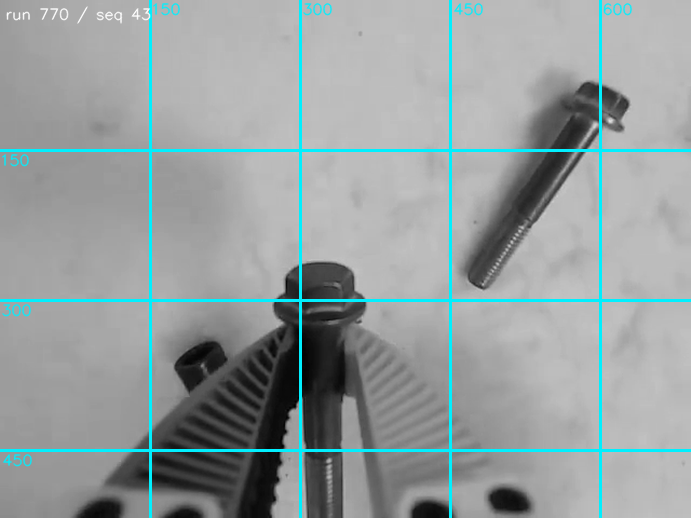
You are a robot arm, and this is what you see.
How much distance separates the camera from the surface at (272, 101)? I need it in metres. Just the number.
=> 0.16
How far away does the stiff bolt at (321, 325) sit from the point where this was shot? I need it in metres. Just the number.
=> 0.11
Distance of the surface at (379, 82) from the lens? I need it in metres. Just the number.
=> 0.16
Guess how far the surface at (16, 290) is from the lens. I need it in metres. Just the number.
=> 0.18
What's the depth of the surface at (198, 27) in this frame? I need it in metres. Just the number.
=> 0.15
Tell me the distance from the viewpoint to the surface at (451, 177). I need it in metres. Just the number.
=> 0.17
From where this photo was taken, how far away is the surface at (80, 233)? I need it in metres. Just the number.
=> 0.17
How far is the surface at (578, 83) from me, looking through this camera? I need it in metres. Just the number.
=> 0.16
